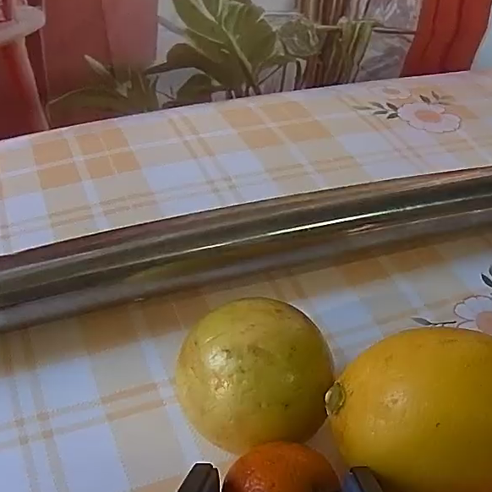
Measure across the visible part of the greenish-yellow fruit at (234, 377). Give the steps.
Real size ≈ 4.6 cm
Edges: (176, 388), (330, 359)
Size in pixels = √((330 − 176)² + (388 − 359)²) = 157 px
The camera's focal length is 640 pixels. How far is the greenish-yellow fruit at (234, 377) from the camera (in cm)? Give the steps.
Distance = focal length × real size ÷ size in pixels = 640 × 4.6 ÷ 157 = 18.8 cm
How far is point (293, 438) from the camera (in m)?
0.179
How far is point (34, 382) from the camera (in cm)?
20.4
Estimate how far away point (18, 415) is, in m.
0.195
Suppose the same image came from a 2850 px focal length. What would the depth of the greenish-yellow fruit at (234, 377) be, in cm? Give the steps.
Distance = focal length × real size ÷ size in pixels = 2850 × 4.6 ÷ 157 = 83.5 cm
